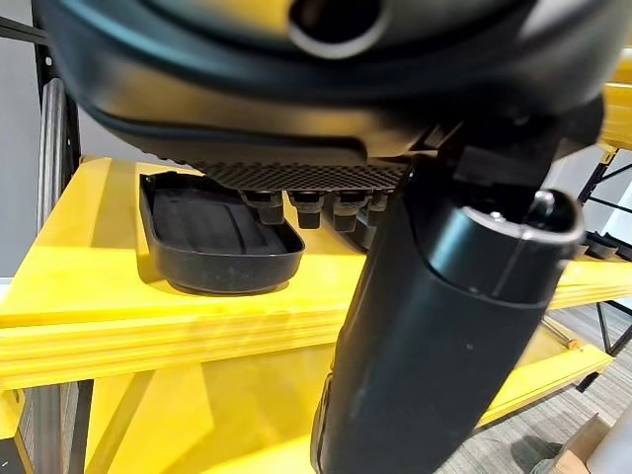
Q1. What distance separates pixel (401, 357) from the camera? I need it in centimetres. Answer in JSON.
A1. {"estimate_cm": 6.0}

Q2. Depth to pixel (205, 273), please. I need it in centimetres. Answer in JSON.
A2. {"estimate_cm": 24.1}

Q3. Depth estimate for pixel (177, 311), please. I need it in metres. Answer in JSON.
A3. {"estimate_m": 0.233}

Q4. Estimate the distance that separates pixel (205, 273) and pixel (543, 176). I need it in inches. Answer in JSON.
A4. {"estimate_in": 9.3}

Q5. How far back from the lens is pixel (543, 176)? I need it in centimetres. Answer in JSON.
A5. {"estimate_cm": 4.9}

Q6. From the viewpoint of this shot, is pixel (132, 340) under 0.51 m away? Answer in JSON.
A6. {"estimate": true}

